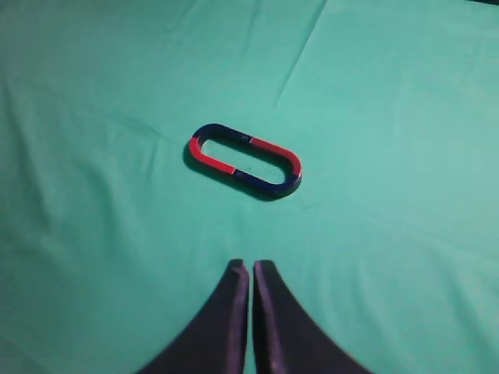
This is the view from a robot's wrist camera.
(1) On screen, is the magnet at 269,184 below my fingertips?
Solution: no
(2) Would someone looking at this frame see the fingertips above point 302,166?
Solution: no
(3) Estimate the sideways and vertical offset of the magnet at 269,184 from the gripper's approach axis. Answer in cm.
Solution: 3.3 cm right / 13.8 cm down
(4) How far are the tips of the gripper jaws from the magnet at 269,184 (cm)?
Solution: 35.8 cm
